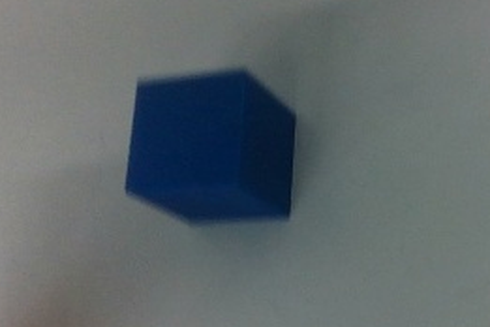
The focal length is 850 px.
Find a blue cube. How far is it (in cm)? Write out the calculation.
Location: (213, 126)
Opposite edges: (132, 141), (292, 151)
Apparent size = sqrt((292 - 132)^2 + (151 - 141)^2) = 160 px
Real size: about 6.7 cm
Distance = focal length * real size / apparent size = 850 * 6.7 / 160 = 35.6 cm
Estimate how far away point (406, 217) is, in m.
0.35
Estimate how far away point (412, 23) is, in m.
0.38
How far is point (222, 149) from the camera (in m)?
0.33
